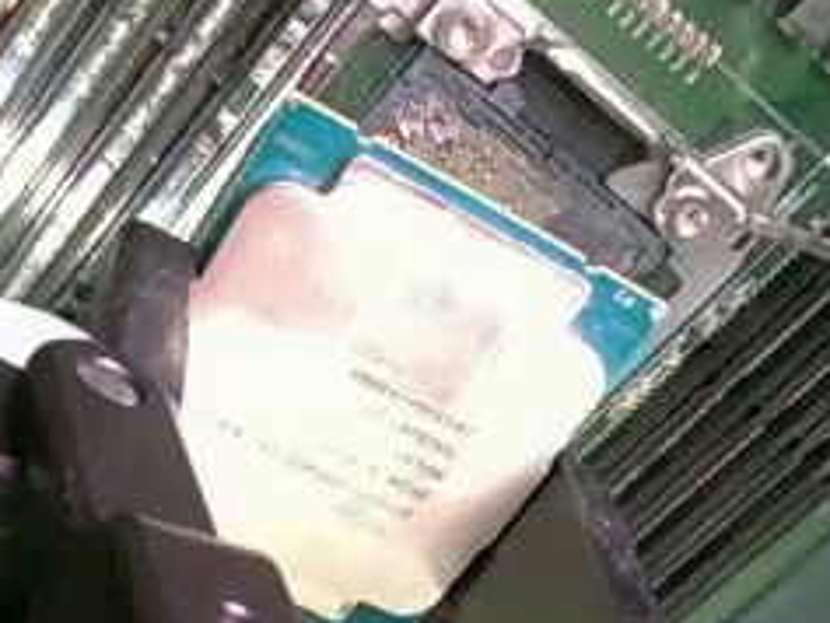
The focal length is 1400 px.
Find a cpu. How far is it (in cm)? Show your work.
Position in the image: (393, 400)
Edge pixels: (195, 287), (536, 481)
Span in pixels = sqrt((536 - 195)^2 + (481 - 287)^2) = 392 px
Physical span: about 4.2 cm
Distance from the camera = focal length * physical span / span in pixels = 1400 * 4.2 / 392 = 15.0 cm
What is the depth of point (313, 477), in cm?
15.0
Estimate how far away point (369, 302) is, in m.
0.139
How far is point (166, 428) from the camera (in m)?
0.112
